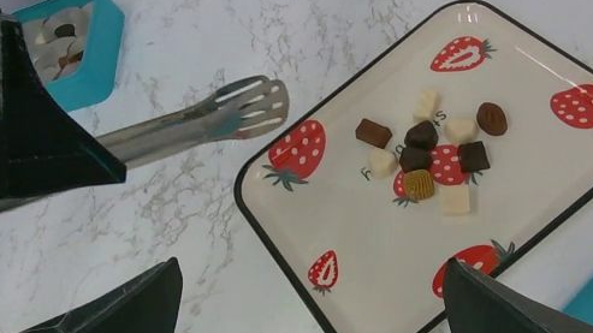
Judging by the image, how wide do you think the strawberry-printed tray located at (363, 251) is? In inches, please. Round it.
I'd estimate 14 in.
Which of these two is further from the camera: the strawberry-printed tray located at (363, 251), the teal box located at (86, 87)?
The teal box sits farther back.
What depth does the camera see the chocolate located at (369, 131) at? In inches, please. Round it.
That's 20 in.
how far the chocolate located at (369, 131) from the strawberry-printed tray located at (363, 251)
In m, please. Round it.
My estimate is 0.13 m.
